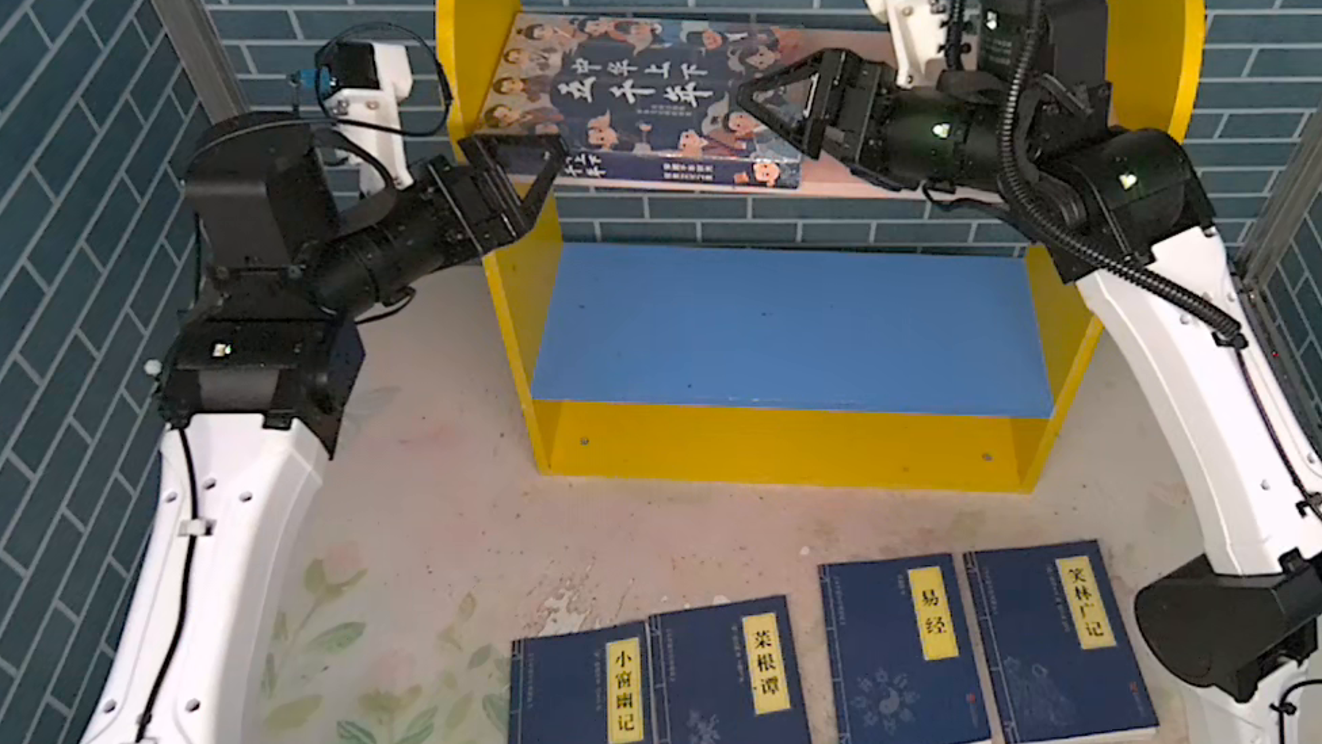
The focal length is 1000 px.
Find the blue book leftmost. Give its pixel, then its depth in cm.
(581, 702), 88.2 cm
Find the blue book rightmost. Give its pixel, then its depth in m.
(1062, 662), 0.907 m
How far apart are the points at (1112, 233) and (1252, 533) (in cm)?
16.8
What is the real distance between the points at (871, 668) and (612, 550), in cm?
27.7
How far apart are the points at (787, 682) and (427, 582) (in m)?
0.364
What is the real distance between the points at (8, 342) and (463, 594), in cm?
42.9
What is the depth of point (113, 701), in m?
0.416
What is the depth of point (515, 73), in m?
0.770
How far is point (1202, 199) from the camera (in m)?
0.536
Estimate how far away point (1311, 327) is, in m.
1.181
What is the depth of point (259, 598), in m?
0.466
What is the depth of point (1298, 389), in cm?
119.5
